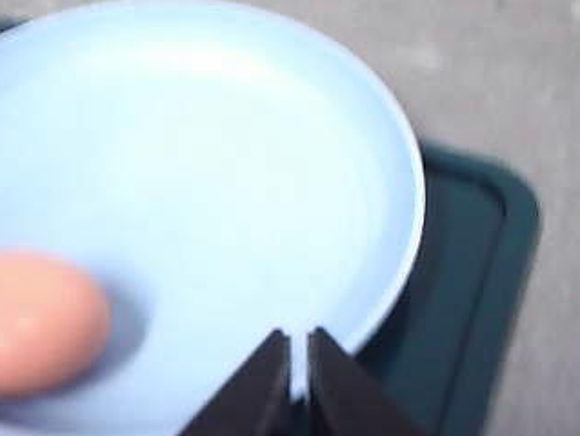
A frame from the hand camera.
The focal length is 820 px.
Q: Which is closer: pixel (517, 309), pixel (439, 111)?
A: Checking pixel (517, 309) against pixel (439, 111), the one with less depth is pixel (517, 309).
Q: Need to know how much deeper pixel (30, 75) is than pixel (122, 418). Roughly is fine.
A: The depth offset of pixel (30, 75) relative to pixel (122, 418) is 7 centimeters.
Q: Need depth of pixel (346, 73) from the camera. Roughly is fine.
A: The camera depth at pixel (346, 73) is 32 centimeters.
Q: Give me the depth of pixel (248, 144). Roughly is fine.
A: Pixel (248, 144) sits 33 centimeters from the camera.
